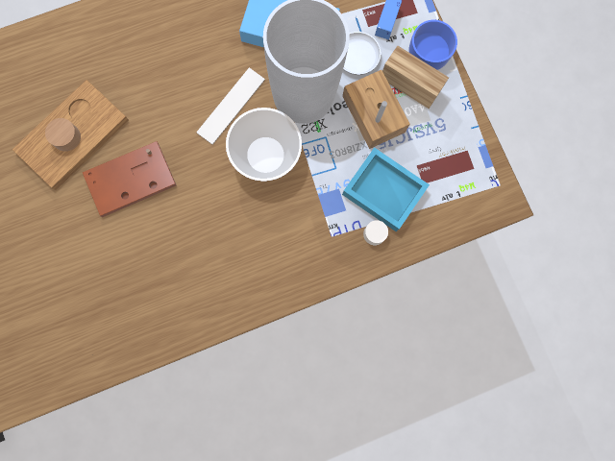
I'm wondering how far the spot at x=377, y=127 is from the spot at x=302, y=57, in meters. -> 0.16 meters.
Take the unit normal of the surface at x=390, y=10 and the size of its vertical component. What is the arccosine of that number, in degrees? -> 0 degrees.
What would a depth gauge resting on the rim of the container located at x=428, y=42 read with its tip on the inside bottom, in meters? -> 0.03 meters.
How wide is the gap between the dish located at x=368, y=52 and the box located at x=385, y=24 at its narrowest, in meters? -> 0.01 meters.
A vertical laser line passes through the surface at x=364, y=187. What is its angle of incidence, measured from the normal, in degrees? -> 0 degrees.
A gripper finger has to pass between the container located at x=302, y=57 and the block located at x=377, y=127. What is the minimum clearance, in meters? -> 0.01 meters.
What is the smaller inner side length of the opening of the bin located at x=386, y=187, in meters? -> 0.07 meters.
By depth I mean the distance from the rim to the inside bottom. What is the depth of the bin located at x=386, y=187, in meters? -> 0.02 meters.
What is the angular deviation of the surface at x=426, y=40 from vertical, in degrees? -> 90 degrees.
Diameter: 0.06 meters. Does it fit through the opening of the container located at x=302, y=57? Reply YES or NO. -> YES.
